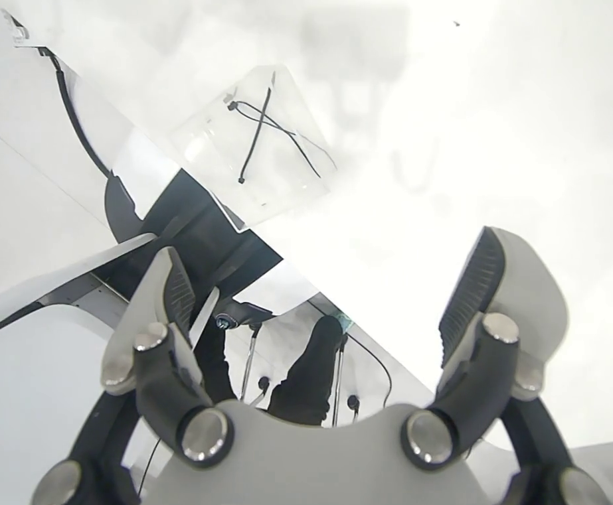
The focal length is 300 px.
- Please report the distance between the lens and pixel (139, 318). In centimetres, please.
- 9.2cm, roughly.
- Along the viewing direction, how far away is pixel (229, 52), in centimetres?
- Maybe 20.8cm.
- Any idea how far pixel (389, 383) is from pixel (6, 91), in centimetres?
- Roughly 194.4cm in a straight line.
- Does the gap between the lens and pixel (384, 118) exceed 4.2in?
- Yes.
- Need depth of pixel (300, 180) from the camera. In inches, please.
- Roughly 9.9in.
